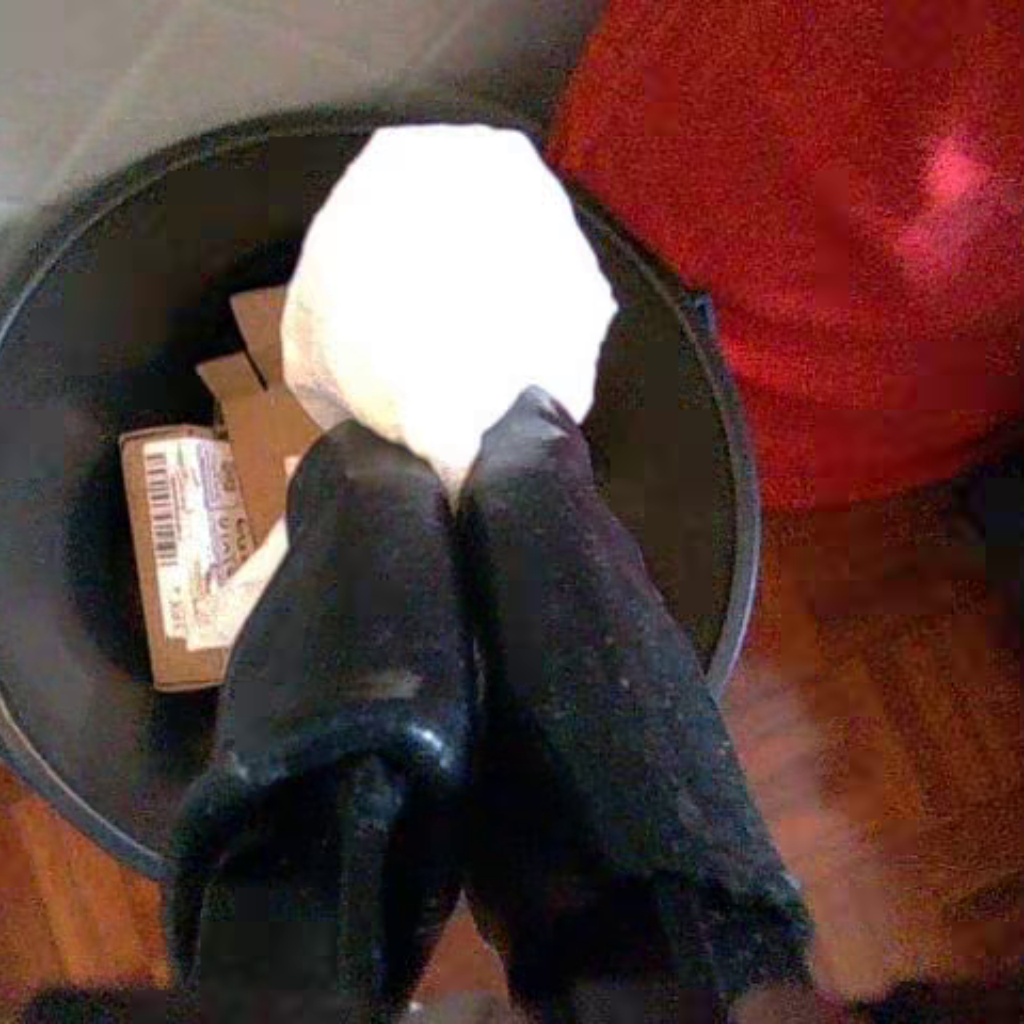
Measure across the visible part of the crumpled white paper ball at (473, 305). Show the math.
Real size ≈ 3.4 cm
Edges: (311, 222), (596, 369)
Size in pixels = √((596 − 311)² + (369 − 222)²) = 321 px
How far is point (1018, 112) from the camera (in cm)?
22.7
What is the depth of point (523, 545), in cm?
6.3
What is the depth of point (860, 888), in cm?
62.2
